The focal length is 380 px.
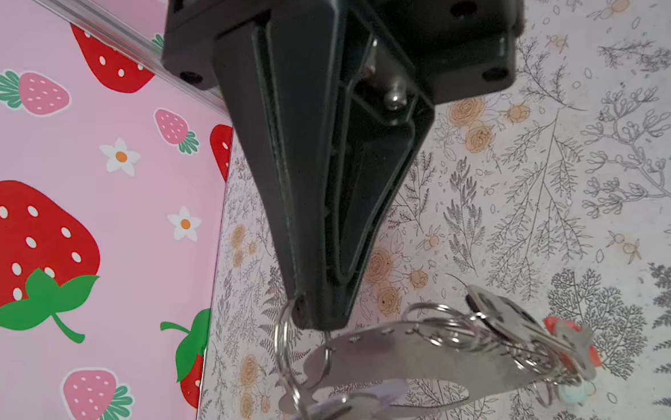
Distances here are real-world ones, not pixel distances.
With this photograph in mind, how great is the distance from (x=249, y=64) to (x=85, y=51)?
2.313 ft

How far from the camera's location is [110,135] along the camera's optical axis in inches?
24.72

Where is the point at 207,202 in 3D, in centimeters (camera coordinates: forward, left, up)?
(72.9, 25.1, 1.2)

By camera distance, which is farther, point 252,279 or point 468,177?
point 252,279

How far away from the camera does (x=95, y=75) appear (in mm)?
639

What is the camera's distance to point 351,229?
0.390 feet

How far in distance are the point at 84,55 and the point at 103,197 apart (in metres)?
0.24

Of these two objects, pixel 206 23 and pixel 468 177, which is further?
pixel 468 177

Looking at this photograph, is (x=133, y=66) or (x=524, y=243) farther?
(x=133, y=66)

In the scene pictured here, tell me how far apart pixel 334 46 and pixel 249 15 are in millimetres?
28

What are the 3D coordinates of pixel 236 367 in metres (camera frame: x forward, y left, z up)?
(0.531, 0.142, -0.211)

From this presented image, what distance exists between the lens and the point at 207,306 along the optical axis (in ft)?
2.17

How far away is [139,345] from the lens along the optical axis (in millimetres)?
563

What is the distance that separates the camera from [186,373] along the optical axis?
60.2 cm

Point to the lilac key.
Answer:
[357, 405]

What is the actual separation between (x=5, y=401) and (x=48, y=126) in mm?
359

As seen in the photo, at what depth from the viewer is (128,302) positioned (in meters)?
0.57

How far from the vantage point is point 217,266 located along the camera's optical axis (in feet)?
2.17
